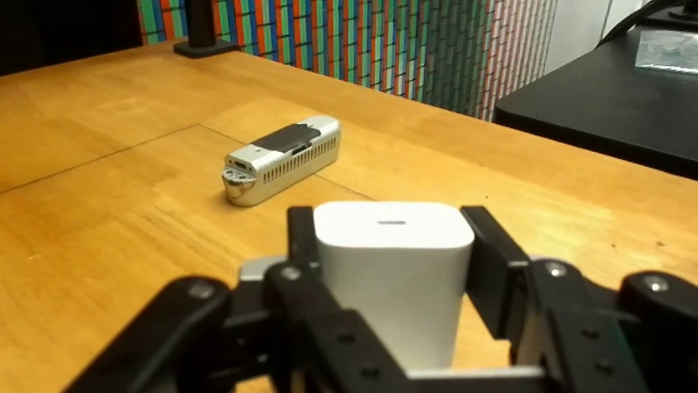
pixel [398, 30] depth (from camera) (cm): 114
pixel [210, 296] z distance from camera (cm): 11
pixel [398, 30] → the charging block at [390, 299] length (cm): 106
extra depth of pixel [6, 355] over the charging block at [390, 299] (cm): 5
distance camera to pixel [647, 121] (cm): 41
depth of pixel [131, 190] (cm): 31
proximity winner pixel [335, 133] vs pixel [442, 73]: pixel [335, 133]
